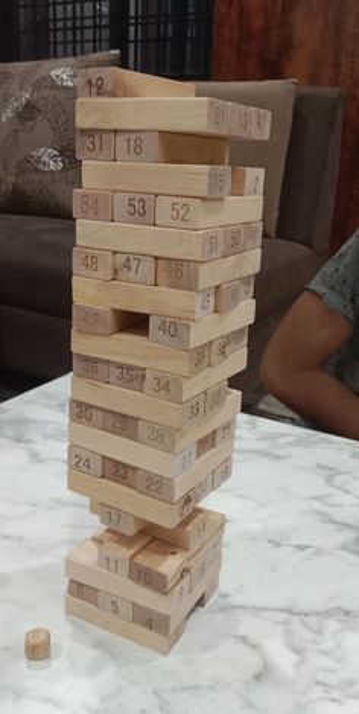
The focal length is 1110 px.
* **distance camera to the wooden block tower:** 60.2cm
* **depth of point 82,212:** 60.7cm
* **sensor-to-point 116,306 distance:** 60.8cm
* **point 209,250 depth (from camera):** 59.2cm
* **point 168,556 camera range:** 63.2cm
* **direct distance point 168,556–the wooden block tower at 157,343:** 12.5cm
